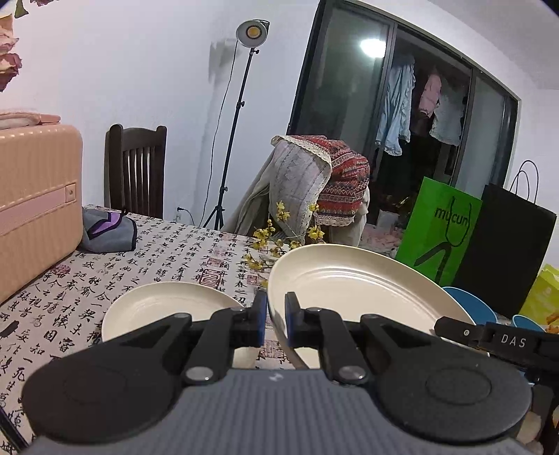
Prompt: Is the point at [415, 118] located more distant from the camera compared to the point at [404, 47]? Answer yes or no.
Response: yes

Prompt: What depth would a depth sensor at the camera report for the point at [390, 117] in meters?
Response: Roughly 2.39 m from the viewpoint.

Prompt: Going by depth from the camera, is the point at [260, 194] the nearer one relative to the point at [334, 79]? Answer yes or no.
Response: yes

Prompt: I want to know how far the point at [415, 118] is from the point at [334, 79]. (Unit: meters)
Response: Approximately 1.25 m.

